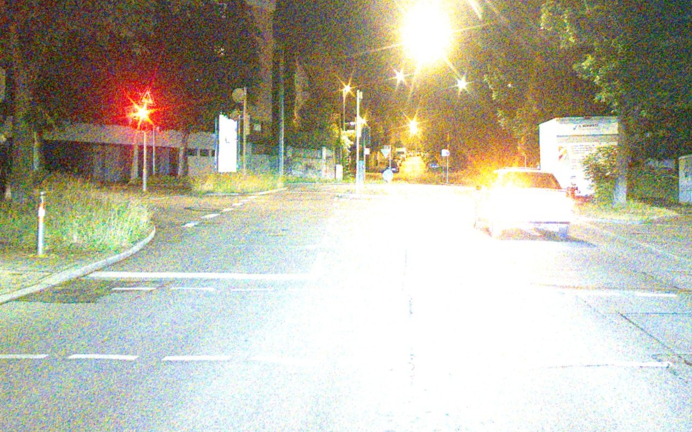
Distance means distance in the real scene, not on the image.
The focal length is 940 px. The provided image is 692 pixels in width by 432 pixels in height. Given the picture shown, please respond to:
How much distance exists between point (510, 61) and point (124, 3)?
82.5 feet

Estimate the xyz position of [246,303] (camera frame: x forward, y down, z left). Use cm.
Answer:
(1045, 90, 107)

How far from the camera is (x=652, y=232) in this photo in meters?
21.2

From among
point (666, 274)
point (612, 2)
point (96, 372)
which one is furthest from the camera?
point (612, 2)

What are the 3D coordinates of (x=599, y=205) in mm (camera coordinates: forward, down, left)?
(29174, -306, -8006)

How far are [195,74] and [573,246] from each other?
33.6 metres

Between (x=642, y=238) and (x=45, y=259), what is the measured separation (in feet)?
39.2

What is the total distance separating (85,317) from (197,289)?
7.16 feet

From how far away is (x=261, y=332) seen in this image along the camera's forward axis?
8.66m

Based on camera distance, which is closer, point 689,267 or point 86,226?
point 689,267

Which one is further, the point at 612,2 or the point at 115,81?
the point at 115,81

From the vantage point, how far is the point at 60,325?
30.2 feet

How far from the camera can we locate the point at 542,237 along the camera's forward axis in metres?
20.1

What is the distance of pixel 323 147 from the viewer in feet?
240

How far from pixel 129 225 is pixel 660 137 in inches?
1753

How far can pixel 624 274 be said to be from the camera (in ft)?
43.9

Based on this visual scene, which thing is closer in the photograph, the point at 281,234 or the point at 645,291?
the point at 645,291

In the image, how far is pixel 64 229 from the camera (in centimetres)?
1571

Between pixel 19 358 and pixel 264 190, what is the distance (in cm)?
3305

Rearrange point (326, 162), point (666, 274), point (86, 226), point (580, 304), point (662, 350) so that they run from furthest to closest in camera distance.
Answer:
1. point (326, 162)
2. point (86, 226)
3. point (666, 274)
4. point (580, 304)
5. point (662, 350)

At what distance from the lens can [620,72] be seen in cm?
2589

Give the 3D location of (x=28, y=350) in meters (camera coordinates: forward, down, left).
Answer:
(7.91, 1.02, 2.54)

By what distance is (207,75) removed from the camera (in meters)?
48.9
